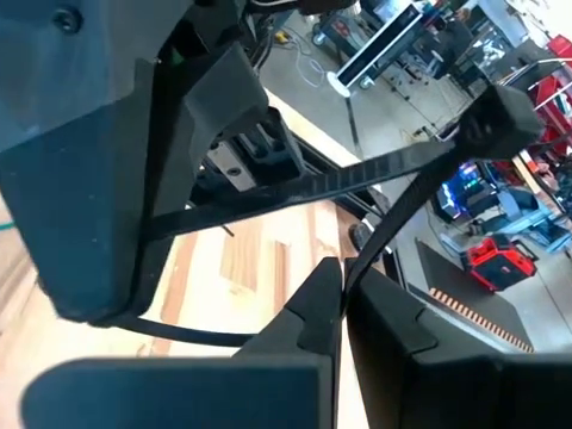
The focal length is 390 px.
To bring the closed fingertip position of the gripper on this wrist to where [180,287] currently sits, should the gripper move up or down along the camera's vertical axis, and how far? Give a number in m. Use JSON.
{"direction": "down", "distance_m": 0.044}

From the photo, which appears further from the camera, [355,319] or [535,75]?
[535,75]

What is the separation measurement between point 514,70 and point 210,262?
4162mm

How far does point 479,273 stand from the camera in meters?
2.945

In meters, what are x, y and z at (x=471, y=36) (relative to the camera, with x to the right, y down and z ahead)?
(1.843, -1.772, 3.712)

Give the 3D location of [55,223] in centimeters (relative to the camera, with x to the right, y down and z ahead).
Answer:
(-4.1, 0.2, 7.1)

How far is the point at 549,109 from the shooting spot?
11.013 ft

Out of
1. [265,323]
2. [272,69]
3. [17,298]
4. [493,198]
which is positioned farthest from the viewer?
[493,198]

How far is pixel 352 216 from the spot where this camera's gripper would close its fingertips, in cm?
50.3

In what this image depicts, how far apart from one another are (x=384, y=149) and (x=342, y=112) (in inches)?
20.22

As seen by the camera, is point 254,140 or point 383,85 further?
point 383,85

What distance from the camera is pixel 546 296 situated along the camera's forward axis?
3.831 metres

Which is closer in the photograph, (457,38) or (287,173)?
(287,173)

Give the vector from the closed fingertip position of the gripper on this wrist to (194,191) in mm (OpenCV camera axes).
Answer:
(-58, -29, 73)

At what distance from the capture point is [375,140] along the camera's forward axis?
3339 millimetres

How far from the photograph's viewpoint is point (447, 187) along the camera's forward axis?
3367mm

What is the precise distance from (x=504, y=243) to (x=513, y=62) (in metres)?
1.894

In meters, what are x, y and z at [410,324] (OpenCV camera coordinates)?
(0.022, 0.019, 0.067)

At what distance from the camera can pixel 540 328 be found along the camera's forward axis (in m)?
3.340

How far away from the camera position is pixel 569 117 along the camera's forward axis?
326.6cm

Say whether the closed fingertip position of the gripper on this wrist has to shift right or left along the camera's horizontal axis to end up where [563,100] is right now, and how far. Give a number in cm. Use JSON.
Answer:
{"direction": "right", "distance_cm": 247.2}

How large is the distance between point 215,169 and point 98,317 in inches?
4.65

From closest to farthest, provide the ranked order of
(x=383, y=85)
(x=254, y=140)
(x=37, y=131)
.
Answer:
(x=37, y=131) < (x=254, y=140) < (x=383, y=85)

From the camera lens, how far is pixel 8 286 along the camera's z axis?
9.88 inches

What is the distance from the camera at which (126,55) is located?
77 mm

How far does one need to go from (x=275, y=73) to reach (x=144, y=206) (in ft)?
9.134

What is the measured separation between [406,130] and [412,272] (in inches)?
84.95
